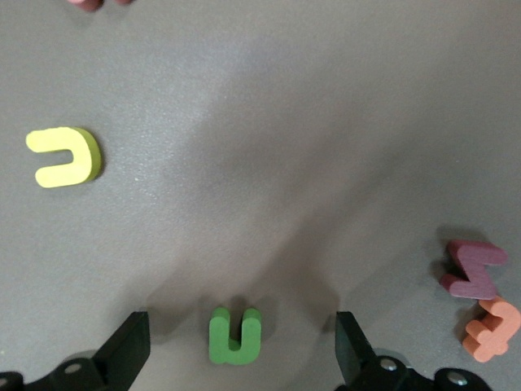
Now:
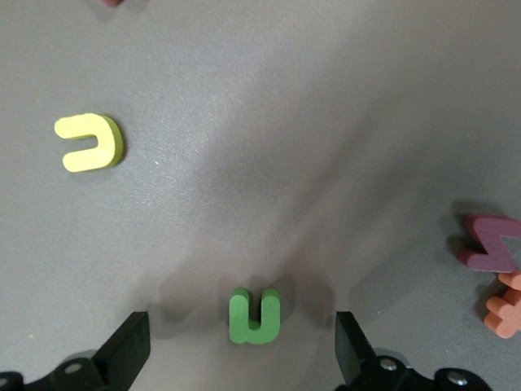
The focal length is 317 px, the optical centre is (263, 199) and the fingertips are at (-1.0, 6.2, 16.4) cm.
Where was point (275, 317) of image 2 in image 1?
[255, 339]
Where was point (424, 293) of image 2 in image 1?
[405, 316]
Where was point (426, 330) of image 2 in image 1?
[406, 351]
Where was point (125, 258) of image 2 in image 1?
[103, 275]
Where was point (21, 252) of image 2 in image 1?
out of view
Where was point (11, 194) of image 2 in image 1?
out of view
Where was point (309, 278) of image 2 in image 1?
[293, 293]
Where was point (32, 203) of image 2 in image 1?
[3, 217]
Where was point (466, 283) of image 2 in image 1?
[446, 307]
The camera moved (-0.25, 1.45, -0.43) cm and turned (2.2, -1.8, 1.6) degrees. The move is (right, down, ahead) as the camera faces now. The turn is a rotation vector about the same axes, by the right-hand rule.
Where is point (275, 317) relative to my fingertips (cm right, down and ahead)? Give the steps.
Same point in image 1: (255, 339)
Lens distortion: small
Without the rotation = (255, 339) rotated by (-2.2, 1.8, -1.6) degrees = (269, 354)
Shift in y = 354 − 317 = 37 px
Pixels from centre = 354 − 199 = 155 px
Depth = (focal length × move down − pixels from centre × move ahead) ÷ shift = (317 × 1.45 − 155 × (-0.43)) ÷ 37 = (459.65 − (-66.65)) ÷ 37 = 526.3 ÷ 37 = 14.2 cm
Right of the camera = (x − centre x) × depth ÷ focal length = (275 − 263) × 14.2 ÷ 317 = 0.5 cm
Down from the camera = (y − centre y) × depth ÷ focal length = (317 − 199) × 14.2 ÷ 317 = 5.3 cm
From the fingertips = (right, down, depth) − fingertips = (0.5, 5.3, 14.2) − (-1.0, 6.2, 16.4) = (1.5, -0.9, -2.2) cm
Between the fingers? maybe
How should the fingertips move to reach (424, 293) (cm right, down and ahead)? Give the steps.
Same point in image 1: (405, 316)
Lens distortion: small
Without the rotation = (405, 316) rotated by (-2.2, 1.8, -1.6) degrees = (423, 328)
Shift in y = 328 − 293 = 35 px
Pixels from centre = 328 − 199 = 129 px
Depth = (focal length × move down − pixels from centre × move ahead) ÷ shift = (317 × 1.45 − 129 × (-0.43)) ÷ 35 = (459.65 − (-55.47)) ÷ 35 = 515.12 ÷ 35 = 14.7 cm
Right of the camera = (x − centre x) × depth ÷ focal length = (424 − 263) × 14.7 ÷ 317 = 7.5 cm
Down from the camera = (y − centre y) × depth ÷ focal length = (293 − 199) × 14.7 ÷ 317 = 4.4 cm
From the fingertips = (right, down, depth) − fingertips = (7.5, 4.4, 14.7) − (-1.0, 6.2, 16.4) = (8.5, -1.8, -1.7) cm
Between the fingers? no
